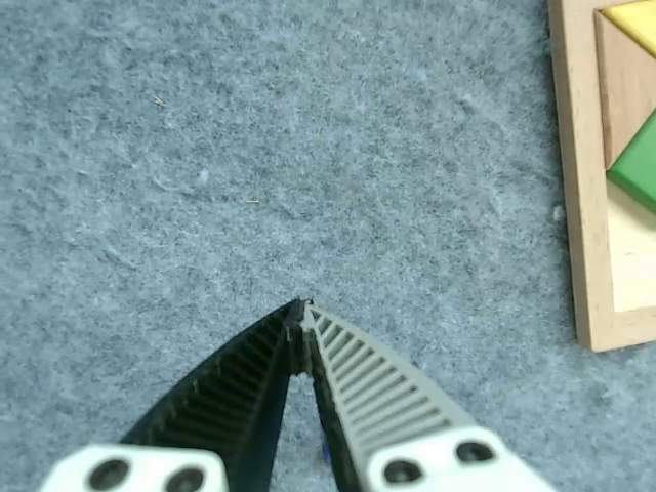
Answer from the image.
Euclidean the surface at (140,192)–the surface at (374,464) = 0.12 metres
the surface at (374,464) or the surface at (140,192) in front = the surface at (374,464)
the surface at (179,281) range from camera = 0.16 metres
